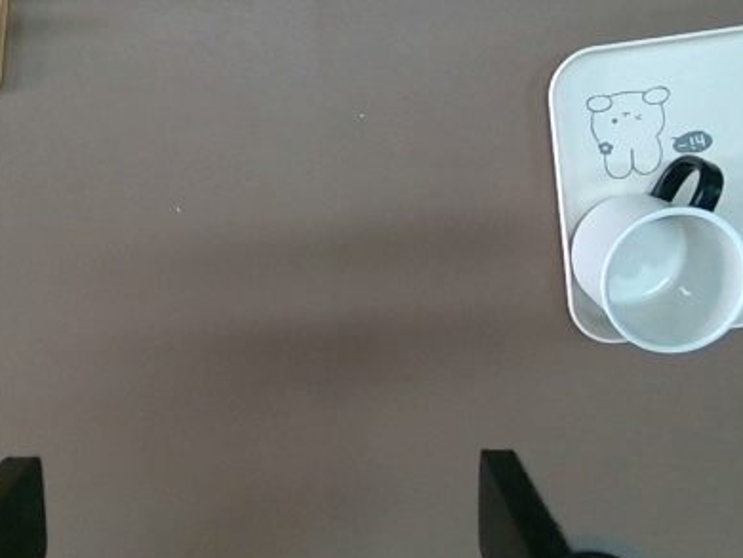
Hooking the black loop handle and towing it leftward across the picture would take it which way, toward the centre or away from the centre? toward the centre
Would nudging the camera rightward bring the black loop handle closer to the middle of the view? yes
